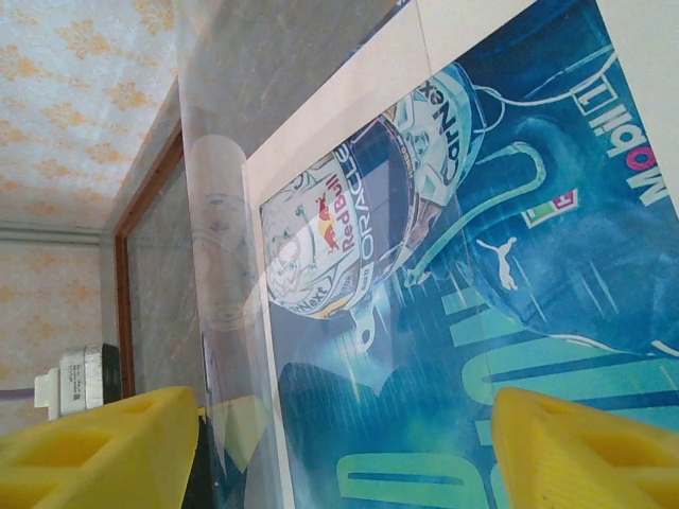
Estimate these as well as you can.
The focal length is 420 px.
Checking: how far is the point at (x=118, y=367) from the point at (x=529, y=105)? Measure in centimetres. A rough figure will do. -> ~30 centimetres.
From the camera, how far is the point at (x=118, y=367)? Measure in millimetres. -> ~289 millimetres.
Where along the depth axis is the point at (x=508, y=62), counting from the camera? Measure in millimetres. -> ~179 millimetres.
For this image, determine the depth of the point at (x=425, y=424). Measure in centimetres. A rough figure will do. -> ~20 centimetres.
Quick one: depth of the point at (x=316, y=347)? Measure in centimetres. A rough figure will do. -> ~27 centimetres.
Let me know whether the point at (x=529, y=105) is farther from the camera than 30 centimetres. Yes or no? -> No.
